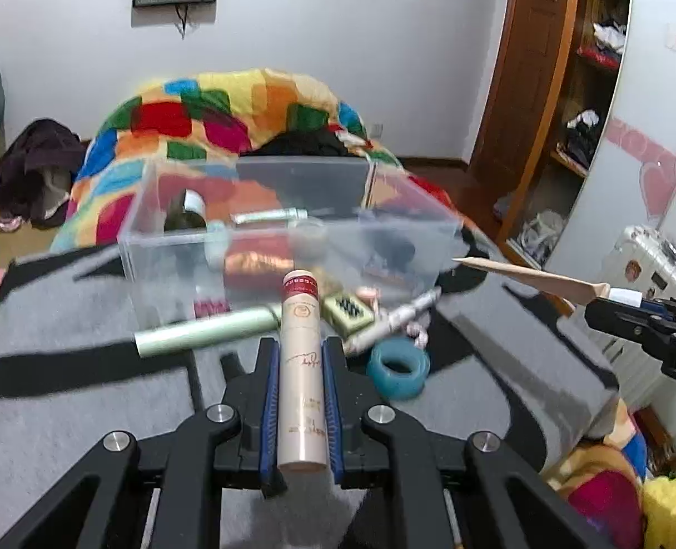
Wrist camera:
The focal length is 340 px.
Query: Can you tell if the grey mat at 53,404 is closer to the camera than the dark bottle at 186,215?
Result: yep
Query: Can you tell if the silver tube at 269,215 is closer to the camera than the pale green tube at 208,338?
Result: nope
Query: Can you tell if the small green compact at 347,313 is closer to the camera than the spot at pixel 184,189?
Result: yep
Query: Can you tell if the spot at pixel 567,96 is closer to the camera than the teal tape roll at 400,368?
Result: nope
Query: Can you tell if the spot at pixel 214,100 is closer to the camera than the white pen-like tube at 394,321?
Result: nope
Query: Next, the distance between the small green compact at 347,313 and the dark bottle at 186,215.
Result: About 0.167 m, straight-line.
